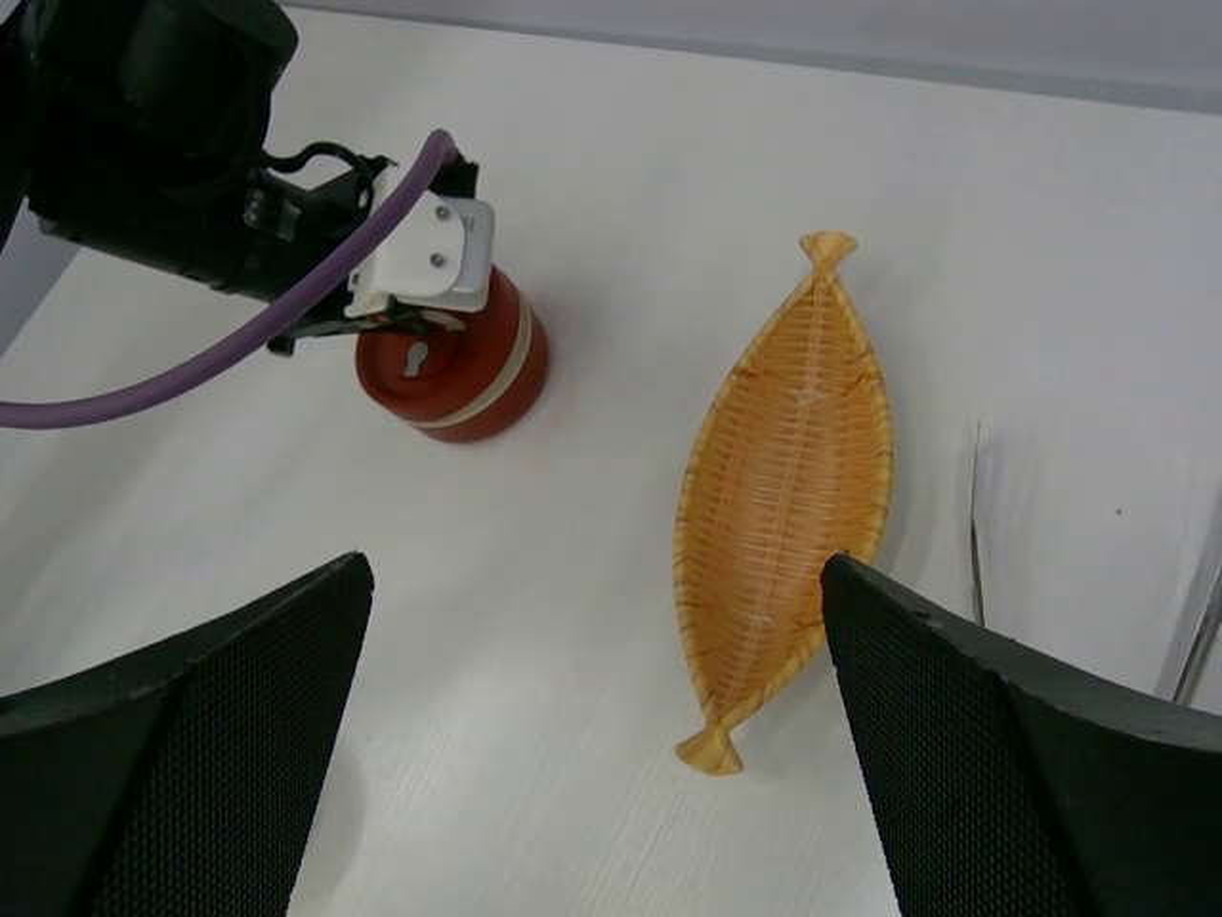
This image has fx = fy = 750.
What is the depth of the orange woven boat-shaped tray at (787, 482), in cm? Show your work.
Actual size ≈ 28.3 cm
Opposite edges: (716, 773), (850, 237)
Size in the image = √((850 - 716)² + (773 - 237)²) = 552 px
Distance = focal length × actual size / size in the image = 750 × 28.3 / 552 = 38.5 cm
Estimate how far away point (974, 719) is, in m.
0.090
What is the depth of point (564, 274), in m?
0.537
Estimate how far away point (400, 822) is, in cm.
42.7
